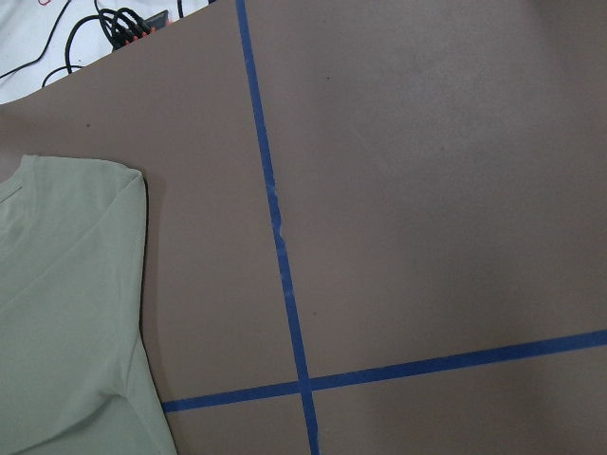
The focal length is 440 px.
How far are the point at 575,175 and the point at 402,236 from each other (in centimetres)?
13.3

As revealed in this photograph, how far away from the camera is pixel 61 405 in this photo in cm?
45.2

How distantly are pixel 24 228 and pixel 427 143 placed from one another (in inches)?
18.48

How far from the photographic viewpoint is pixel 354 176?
38.4cm

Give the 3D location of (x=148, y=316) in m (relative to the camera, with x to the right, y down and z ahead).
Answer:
(-0.156, 0.090, 0.437)

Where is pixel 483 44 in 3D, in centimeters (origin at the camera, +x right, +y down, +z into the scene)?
(14.7, -15.0, 36.1)

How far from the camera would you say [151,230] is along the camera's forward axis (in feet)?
1.488

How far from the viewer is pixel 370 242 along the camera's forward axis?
369 mm

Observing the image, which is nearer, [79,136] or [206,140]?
[206,140]

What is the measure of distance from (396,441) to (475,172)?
0.714ft

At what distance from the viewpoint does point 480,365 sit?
325mm

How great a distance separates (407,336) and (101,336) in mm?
306

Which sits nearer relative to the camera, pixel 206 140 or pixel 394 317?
pixel 394 317

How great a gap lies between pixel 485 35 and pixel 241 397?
1.222 ft

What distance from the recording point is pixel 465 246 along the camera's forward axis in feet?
1.120

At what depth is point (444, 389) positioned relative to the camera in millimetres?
331

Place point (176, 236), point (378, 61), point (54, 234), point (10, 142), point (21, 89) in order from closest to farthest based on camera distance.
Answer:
point (378, 61) < point (176, 236) < point (54, 234) < point (10, 142) < point (21, 89)

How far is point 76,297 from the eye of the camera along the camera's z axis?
472 mm

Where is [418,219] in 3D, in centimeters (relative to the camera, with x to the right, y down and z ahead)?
(9.3, -0.5, 35.8)

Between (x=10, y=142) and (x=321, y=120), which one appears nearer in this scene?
(x=321, y=120)

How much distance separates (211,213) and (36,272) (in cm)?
23.7

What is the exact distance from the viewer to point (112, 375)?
16.62 inches

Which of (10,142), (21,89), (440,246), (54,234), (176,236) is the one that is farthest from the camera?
(21,89)
